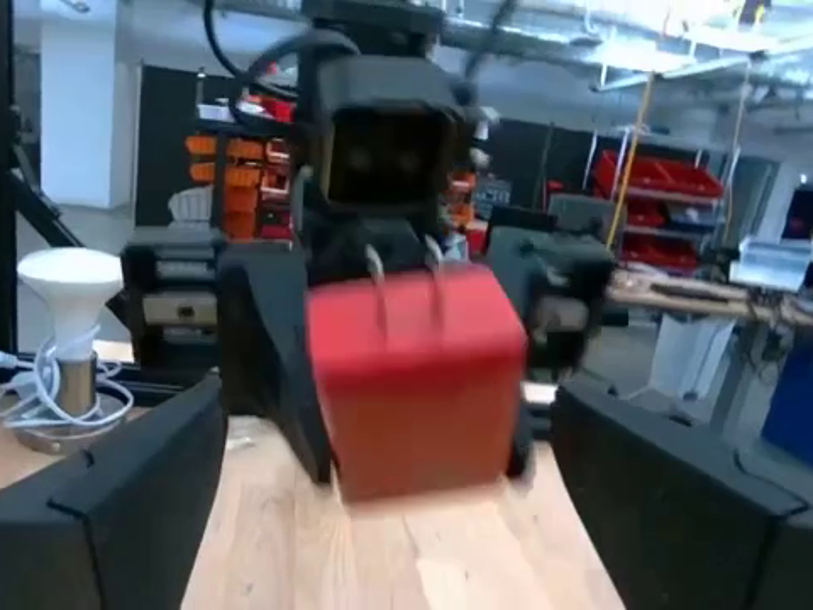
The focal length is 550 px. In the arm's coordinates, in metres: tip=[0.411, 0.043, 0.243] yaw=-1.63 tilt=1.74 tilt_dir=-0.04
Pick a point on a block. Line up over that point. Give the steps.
Block: pixel (415, 382)
Spot straight below the gripper: (387, 402)
Error right in the image ≈ 0.007 m
Error up in the image ≈ 0.005 m
Image right, in the arm's axes = (cos(yaw), sin(yaw)) = (cos(-1.63), sin(-1.63)) = (-0.059, -0.998)
Image up, in the arm's axes = (-sin(yaw), cos(yaw)) = (0.998, -0.059)
Move = error right · image right + error up · image up = 0.007 · (-0.059, -0.998) + 0.005 · (0.998, -0.059) = (0.005, -0.007) m
Target = tip + move = (0.411, 0.043) + (0.005, -0.007) = (0.416, 0.036) m
Length of the move = √(0.005² + (-0.007)²) = 0.009 m
Lined up before the move (within 0.02 m)? 0.009 < 0.02, so yes
